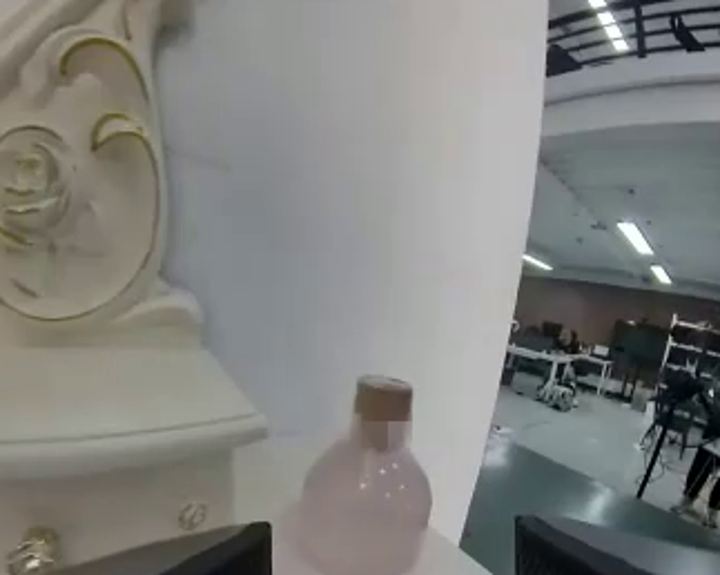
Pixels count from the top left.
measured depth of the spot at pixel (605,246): 3915 mm
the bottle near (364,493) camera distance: 147 mm
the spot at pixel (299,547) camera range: 162 mm
